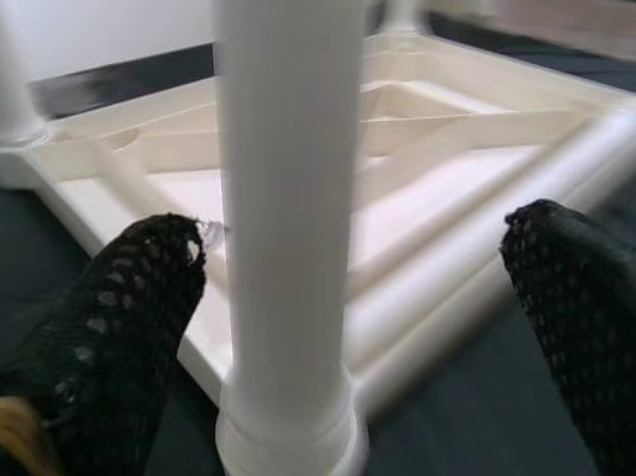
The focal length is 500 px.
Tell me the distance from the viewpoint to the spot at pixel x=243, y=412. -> 15.3 cm
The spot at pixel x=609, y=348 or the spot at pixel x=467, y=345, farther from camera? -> the spot at pixel x=467, y=345
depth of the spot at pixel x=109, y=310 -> 6.7 cm
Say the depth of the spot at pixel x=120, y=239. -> 8.3 cm
